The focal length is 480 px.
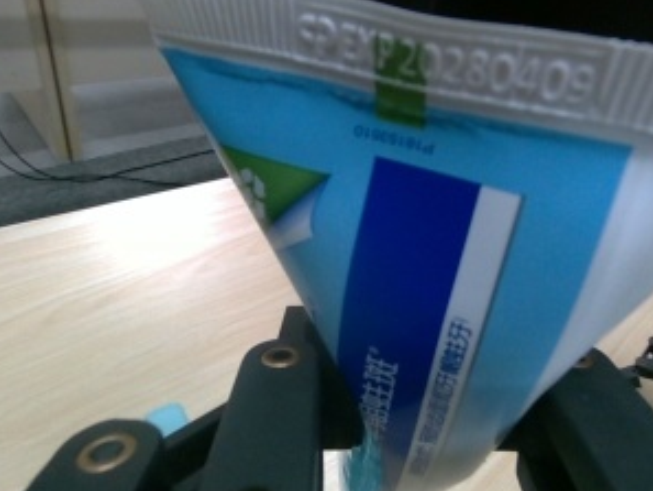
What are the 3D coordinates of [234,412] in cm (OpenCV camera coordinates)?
(-1.2, 2.2, 6.3)

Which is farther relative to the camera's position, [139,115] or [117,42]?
[139,115]

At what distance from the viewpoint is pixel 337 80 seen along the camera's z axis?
49mm

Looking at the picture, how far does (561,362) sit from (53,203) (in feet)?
4.736

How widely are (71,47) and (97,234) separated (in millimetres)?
1089

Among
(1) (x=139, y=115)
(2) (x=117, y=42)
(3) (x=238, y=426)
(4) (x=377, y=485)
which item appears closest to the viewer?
(3) (x=238, y=426)

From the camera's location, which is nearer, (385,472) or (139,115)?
(385,472)

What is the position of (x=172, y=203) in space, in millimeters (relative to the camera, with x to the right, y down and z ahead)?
(-147, -40, 468)

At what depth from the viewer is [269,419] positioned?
0.061 m

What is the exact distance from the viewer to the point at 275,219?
0.060 m

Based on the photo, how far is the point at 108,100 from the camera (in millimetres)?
1585

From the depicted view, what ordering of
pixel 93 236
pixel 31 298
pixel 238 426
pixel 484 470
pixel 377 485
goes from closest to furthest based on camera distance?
pixel 238 426 < pixel 377 485 < pixel 484 470 < pixel 31 298 < pixel 93 236

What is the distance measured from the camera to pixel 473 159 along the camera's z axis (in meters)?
0.049

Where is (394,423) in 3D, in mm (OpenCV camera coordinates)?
(10, 27, 71)

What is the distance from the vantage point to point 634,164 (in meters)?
0.044

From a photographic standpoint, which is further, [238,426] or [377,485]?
[377,485]

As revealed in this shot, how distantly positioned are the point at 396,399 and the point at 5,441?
31.1 centimetres

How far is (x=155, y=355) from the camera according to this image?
348 millimetres

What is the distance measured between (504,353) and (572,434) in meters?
0.014

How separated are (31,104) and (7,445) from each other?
136.9 centimetres

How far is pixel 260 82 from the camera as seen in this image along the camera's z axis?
52mm

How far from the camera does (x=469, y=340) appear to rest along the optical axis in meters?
0.059
